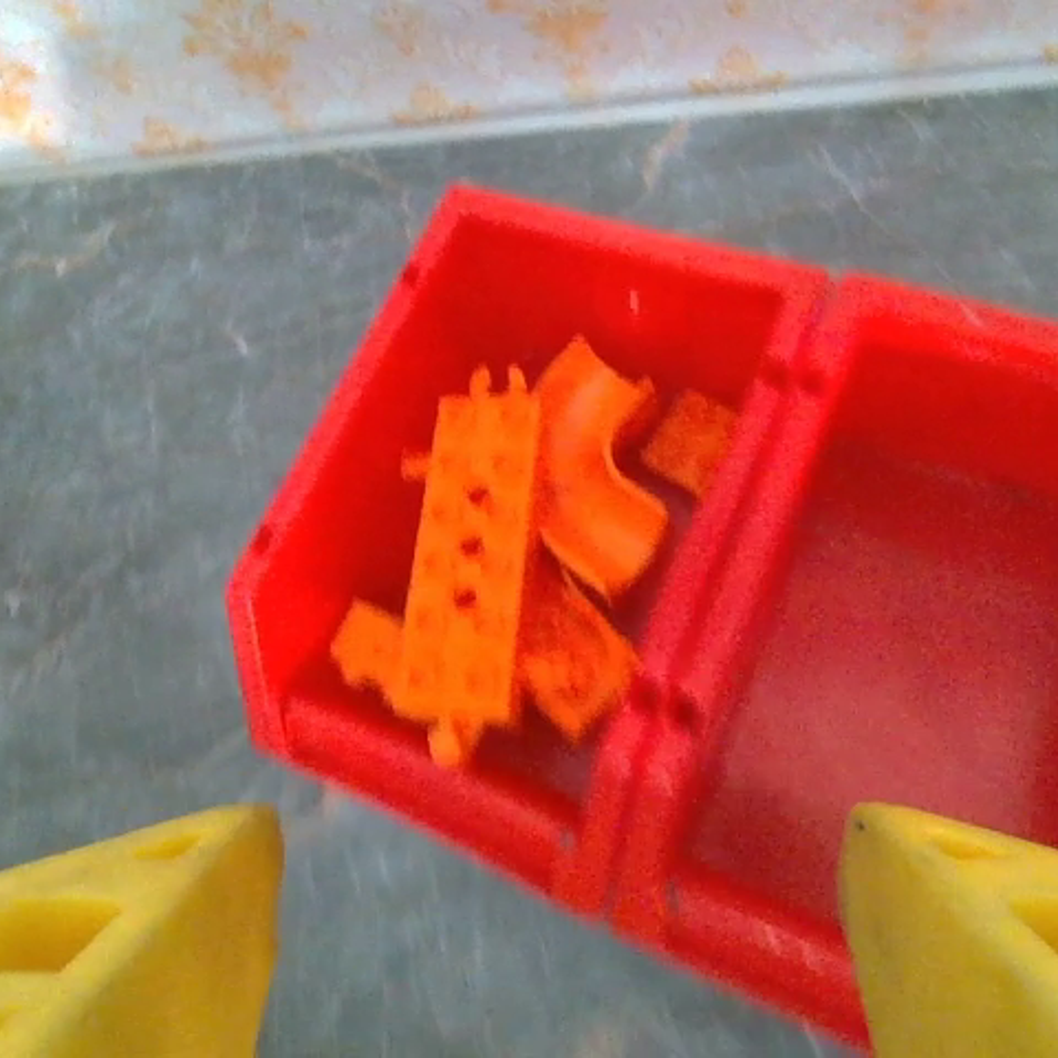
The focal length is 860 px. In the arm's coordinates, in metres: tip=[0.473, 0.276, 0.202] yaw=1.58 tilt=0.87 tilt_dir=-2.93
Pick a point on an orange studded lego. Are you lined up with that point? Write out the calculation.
Orange studded lego: at (686, 450)
Spot straight below the gripper: (690, 862)
Offset right in the image: about 0.003 m
Offset up in the image: about 0.129 m
Image right, in the arm's axes = (cos(yaw), sin(yaw)) = (cos(1.58), sin(1.58)) = (-0.009, 1.000)
Image up, in the arm's axes = (-sin(yaw), cos(yaw)) = (-1.000, -0.009)
Move = offset right * image right + offset up * image up = 0.003 * (-0.009, 1.000) + 0.129 * (-1.000, -0.009) = (-0.129, 0.002) m
Target = tip + move = (0.473, 0.276) + (-0.129, 0.002) = (0.344, 0.278) m
Length of the move = sqrt((-0.129)^2 + 0.002^2) = 0.129 m
Lined up (within 0.02 m)? 0.129 >= 0.02, so no
